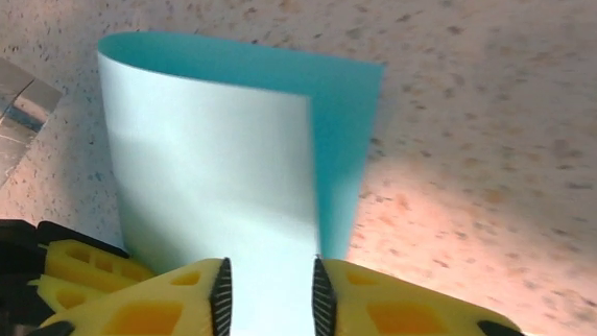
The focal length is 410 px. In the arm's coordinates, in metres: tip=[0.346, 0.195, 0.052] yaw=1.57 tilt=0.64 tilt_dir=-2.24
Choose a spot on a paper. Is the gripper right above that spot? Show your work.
Paper: at (240, 139)
Where the gripper would land: (342, 225)
Gap right in the picture ≈ -0.032 m
Gap up in the picture ≈ 0.027 m
Picture right, in the arm's axes = (cos(yaw), sin(yaw)) = (cos(1.57), sin(1.57)) = (0.001, 1.000)
Picture up, in the arm's axes = (-sin(yaw), cos(yaw)) = (-1.000, 0.001)
Move = gap right * picture right + gap up * picture up = -0.032 * (0.001, 1.000) + 0.027 * (-1.000, 0.001) = (-0.027, -0.032) m
Goal = tip + move = (0.346, 0.195) + (-0.027, -0.032) = (0.319, 0.163) m
Distance to move = sqrt((-0.027)^2 + (-0.032)^2) = 0.042 m
Lined up (within 0.02 m)? 0.042 >= 0.02, so no
